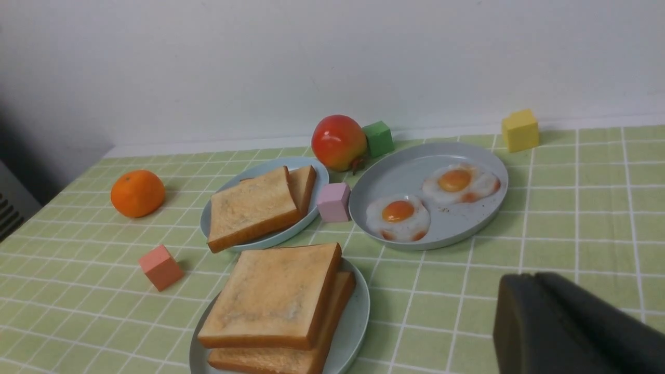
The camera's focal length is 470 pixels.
The distance between the camera and the pale teal plate near (358, 311) comes out to 46 cm.
The distance between the camera and point (76, 174) comes out to 112 cm.
The distance between the camera and the top slice near (273, 296) comes out to 45 cm.
The distance between the camera and point (586, 206) comes out to 48 cm.
The distance between the camera and point (597, 333) comes out to 9 cm.
